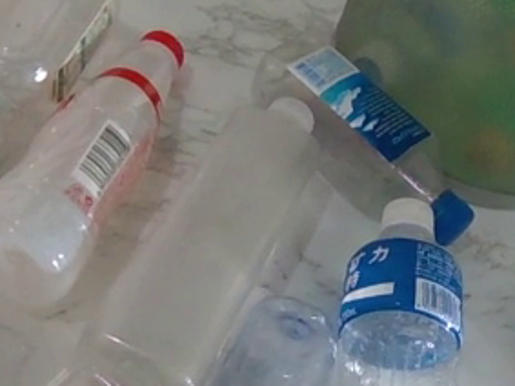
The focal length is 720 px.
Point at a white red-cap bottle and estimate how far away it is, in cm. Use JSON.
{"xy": [26, 241], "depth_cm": 30.6}
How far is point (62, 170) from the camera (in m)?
0.333
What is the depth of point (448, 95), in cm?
42.9
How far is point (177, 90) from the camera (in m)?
0.466
